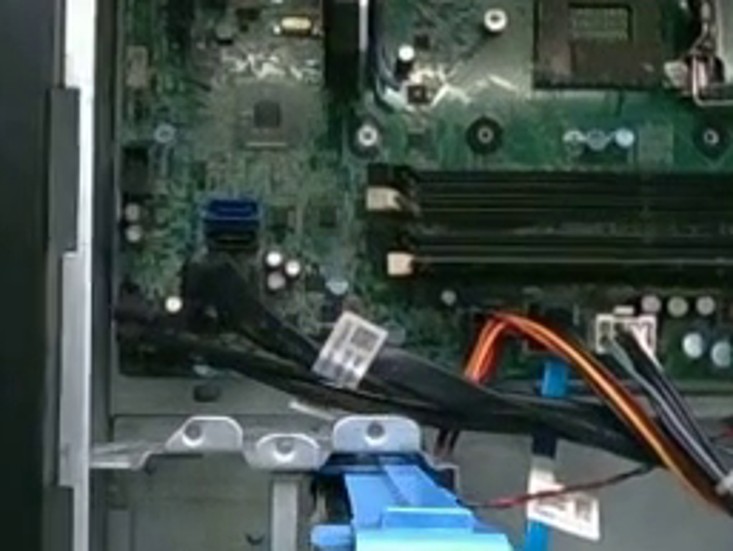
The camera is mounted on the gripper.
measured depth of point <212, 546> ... 14.6 inches.
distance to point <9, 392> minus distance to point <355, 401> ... -3.9 inches.
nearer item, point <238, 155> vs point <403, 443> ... Point <403, 443>.
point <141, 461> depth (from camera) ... 8.8 inches.
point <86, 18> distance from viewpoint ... 8.7 inches.
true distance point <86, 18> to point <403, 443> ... 4.0 inches.
